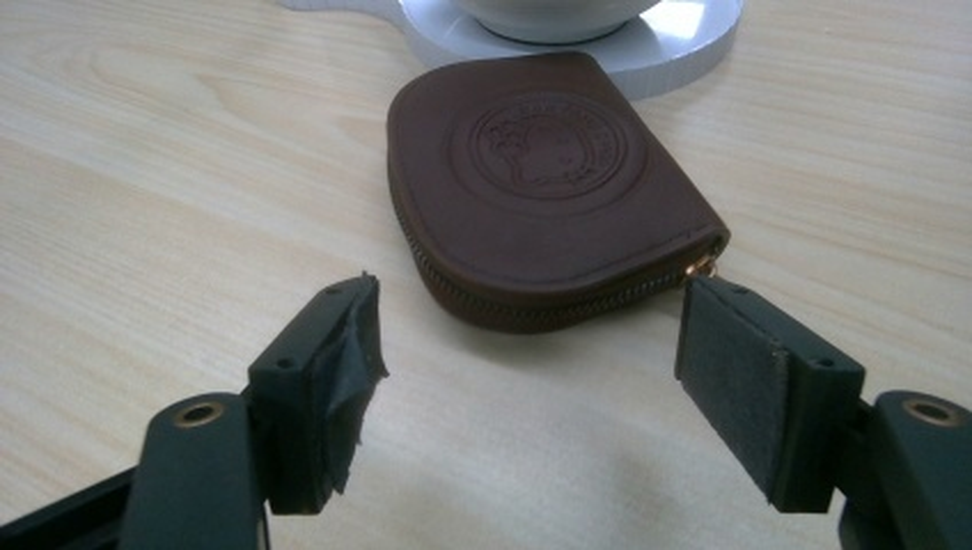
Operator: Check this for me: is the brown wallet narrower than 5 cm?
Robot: No.
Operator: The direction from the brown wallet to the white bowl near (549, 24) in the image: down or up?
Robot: Up.
